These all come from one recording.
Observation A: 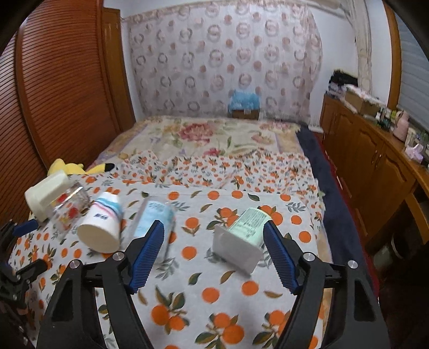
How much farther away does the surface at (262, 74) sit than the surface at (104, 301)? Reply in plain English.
by 139.3cm
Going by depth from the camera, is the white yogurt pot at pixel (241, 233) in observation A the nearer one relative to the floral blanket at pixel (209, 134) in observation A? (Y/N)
Y.
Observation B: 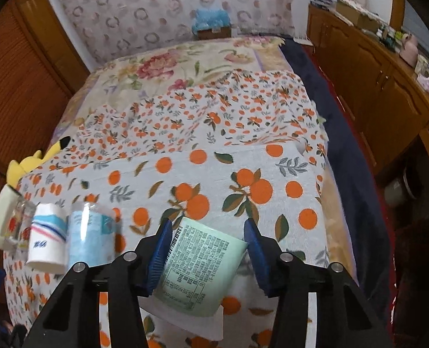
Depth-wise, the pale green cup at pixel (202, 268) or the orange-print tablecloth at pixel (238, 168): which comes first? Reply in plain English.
It looks like the pale green cup is nearer.
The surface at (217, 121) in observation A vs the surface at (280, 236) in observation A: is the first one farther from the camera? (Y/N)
Y.
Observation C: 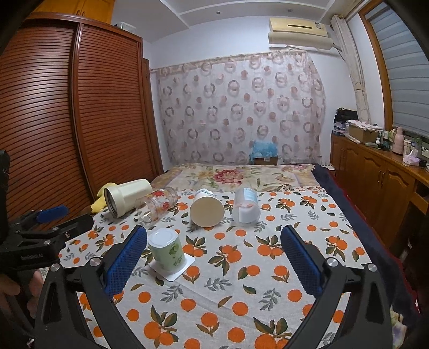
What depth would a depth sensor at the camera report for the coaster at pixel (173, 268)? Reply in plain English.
Close to 23.0cm.
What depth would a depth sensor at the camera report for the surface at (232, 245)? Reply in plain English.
About 28.2cm from the camera.
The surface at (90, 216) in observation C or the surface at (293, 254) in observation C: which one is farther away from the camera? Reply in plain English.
The surface at (90, 216) in observation C.
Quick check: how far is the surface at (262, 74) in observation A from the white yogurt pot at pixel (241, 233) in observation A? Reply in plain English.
Straight line: 193.0cm.
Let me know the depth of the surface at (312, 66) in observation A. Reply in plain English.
128.3cm.
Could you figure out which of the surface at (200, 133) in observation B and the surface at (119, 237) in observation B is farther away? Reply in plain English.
I think the surface at (200, 133) in observation B.
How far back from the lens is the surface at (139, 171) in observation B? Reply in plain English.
20.8cm, roughly.
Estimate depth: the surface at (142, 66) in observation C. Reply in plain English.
116.0cm.
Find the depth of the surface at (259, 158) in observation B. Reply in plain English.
I'd say 19.6cm.
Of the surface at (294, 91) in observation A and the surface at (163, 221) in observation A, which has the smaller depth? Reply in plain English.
The surface at (163, 221) in observation A, I think.
